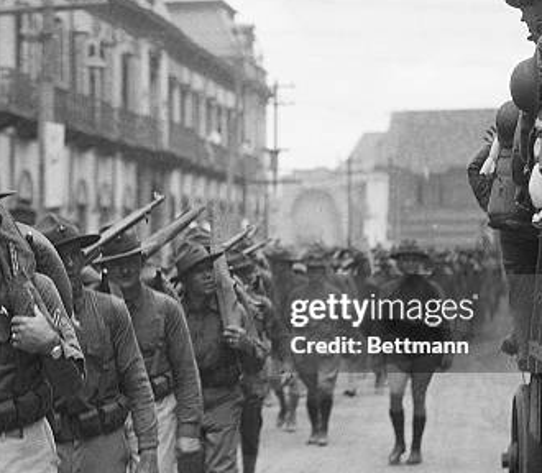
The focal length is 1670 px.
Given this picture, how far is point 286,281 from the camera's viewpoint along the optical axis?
20008 mm

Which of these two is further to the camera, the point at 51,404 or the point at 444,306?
the point at 444,306

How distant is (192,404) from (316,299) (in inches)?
357

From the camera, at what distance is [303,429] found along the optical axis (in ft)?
57.4

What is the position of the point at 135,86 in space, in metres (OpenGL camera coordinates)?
(-3.75, 4.16, -45.93)

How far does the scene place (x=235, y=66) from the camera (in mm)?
57254

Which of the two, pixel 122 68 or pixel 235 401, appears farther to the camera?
pixel 122 68

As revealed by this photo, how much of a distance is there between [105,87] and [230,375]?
1292 inches

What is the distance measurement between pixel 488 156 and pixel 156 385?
2121 millimetres

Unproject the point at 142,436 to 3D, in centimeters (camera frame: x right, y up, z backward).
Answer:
(-57, -88, -740)

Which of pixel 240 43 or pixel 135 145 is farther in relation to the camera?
pixel 240 43

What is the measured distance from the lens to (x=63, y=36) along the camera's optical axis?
38220mm

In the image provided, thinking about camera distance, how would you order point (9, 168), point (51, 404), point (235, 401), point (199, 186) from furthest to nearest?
point (199, 186), point (9, 168), point (235, 401), point (51, 404)

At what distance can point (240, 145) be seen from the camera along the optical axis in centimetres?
5961

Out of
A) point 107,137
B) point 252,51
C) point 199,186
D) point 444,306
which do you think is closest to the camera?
point 444,306

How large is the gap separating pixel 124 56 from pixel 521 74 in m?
38.1

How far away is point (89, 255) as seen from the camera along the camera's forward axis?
852 centimetres

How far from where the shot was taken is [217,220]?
38.3ft

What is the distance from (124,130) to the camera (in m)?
42.3

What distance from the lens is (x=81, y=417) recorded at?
737cm

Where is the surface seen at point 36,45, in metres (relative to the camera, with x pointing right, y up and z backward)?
(-4.95, 4.05, -35.01)

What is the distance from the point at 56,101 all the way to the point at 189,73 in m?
17.8

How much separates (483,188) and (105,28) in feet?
113
